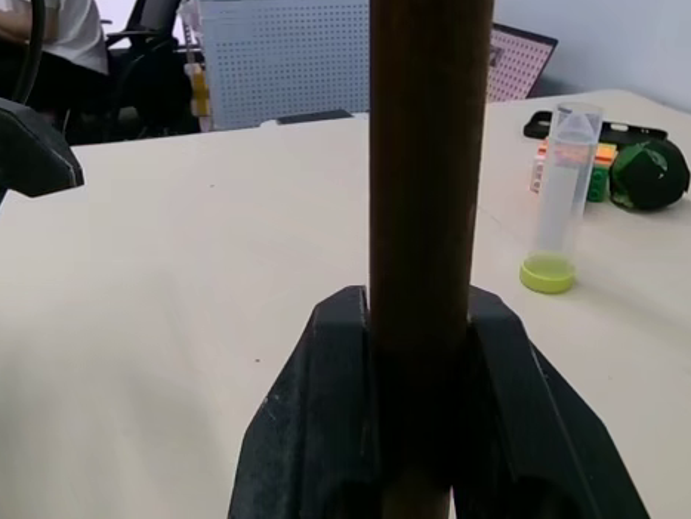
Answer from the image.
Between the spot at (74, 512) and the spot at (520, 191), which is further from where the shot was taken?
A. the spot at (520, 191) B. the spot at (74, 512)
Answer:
A
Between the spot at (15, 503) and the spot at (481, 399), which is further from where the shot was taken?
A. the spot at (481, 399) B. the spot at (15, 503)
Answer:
B
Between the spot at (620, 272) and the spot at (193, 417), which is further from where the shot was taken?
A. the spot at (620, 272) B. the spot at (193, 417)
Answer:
A
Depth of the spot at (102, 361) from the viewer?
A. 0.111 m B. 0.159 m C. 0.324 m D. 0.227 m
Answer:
C
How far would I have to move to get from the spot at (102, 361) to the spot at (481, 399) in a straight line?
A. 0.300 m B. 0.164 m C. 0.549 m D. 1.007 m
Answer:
A
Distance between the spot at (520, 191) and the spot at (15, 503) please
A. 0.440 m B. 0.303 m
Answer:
A
